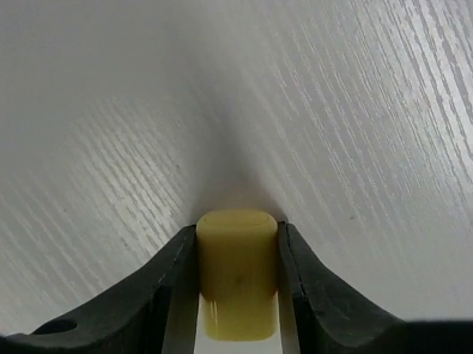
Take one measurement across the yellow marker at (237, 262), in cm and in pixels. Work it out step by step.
Physical size: about 3.8 cm
Opposite edges: (237, 209), (237, 340)
Size in pixels = 340 - 209 = 131 px
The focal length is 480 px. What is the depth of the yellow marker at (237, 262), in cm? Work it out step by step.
Depth = focal length * physical size / size in pixels = 480 * 3.8 / 131 = 13.9 cm
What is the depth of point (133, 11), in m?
0.130
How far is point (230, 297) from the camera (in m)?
0.133
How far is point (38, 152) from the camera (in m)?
0.145
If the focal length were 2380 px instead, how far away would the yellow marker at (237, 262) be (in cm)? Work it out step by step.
Depth = focal length * physical size / size in pixels = 2380 * 3.8 / 131 = 69.0 cm
